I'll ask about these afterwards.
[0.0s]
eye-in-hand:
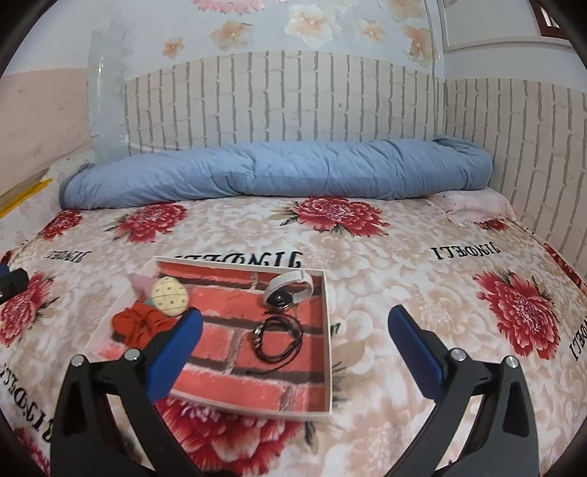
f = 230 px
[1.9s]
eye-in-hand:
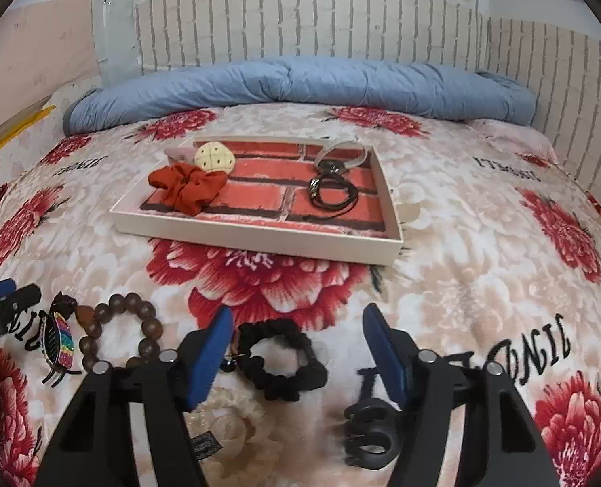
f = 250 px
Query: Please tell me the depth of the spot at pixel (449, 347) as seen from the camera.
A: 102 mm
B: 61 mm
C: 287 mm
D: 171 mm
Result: D
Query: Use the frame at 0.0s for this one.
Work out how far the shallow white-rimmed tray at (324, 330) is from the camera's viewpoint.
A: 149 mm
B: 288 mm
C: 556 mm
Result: B
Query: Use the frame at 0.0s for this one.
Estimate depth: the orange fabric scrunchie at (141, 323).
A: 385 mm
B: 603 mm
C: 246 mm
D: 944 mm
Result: C
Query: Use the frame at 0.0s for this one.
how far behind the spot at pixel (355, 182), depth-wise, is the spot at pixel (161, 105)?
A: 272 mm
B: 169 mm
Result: B
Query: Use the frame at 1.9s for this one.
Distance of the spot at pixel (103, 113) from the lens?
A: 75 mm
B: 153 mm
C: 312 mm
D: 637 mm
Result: D
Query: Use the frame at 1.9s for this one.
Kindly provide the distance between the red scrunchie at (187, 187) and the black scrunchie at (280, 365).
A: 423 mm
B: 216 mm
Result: B
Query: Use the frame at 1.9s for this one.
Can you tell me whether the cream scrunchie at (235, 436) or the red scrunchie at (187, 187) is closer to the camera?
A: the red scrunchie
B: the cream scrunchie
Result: B
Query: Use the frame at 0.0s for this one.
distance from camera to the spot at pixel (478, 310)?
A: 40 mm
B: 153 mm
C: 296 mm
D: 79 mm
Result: C
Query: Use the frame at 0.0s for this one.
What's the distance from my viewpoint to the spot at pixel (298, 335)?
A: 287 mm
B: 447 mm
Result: A
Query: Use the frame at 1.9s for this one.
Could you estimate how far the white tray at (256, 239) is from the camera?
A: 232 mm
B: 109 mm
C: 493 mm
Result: A
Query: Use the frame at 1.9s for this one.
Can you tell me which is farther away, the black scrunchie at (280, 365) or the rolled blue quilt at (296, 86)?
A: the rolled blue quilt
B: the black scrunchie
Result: A
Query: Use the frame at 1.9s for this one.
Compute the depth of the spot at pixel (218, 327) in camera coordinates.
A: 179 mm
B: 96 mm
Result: B
